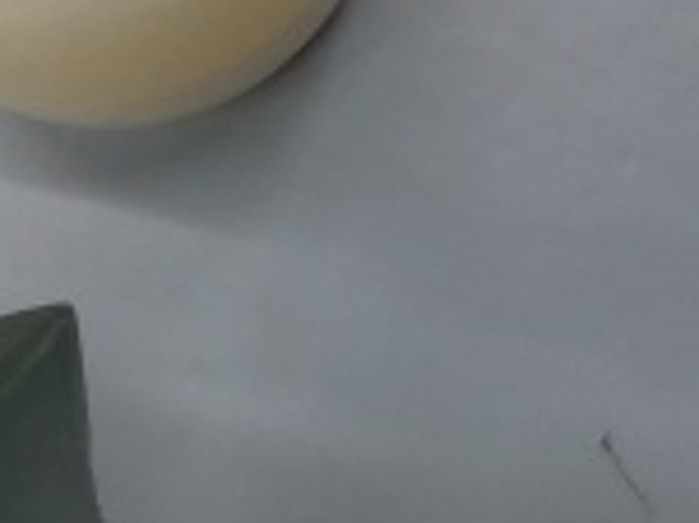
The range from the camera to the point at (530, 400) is 0.126 meters.
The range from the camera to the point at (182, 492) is 0.132 meters.
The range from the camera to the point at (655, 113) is 0.128 meters.
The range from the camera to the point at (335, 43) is 0.136 meters.
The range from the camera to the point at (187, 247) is 0.135 meters.
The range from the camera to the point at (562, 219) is 0.128 meters.
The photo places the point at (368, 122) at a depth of 0.134 meters.
